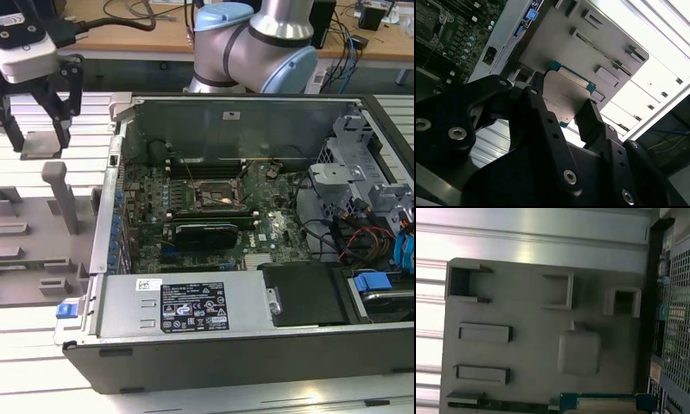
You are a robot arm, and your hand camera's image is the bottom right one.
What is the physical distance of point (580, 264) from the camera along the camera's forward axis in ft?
1.17

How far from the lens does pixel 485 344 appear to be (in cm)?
36.0

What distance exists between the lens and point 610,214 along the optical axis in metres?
0.35

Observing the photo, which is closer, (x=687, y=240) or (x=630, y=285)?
(x=687, y=240)

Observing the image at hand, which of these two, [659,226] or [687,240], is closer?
[687,240]

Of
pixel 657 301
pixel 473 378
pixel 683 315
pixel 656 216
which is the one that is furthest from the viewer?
pixel 473 378

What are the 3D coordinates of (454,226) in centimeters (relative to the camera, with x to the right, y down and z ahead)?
(-10.8, -9.3, 36.9)

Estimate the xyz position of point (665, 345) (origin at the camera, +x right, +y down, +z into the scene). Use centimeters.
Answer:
(10.6, 3.3, 29.1)

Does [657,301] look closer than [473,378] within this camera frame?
Yes

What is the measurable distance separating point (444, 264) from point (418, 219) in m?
0.06

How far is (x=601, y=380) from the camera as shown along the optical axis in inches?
13.91

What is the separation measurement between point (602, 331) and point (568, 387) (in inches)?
2.90

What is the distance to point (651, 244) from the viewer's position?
336mm

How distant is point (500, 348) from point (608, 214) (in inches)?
7.54

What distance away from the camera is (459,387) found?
36.4cm

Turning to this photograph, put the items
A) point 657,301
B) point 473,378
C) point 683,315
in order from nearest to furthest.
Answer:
1. point 683,315
2. point 657,301
3. point 473,378

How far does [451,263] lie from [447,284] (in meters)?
0.02

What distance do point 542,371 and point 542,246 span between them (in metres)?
0.14

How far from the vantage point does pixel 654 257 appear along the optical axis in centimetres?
33.2

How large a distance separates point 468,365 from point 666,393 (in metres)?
0.21

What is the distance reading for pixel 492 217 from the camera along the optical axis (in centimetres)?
36.5

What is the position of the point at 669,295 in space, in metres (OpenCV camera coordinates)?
(0.111, -0.015, 0.295)

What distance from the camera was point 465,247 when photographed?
14.47 inches
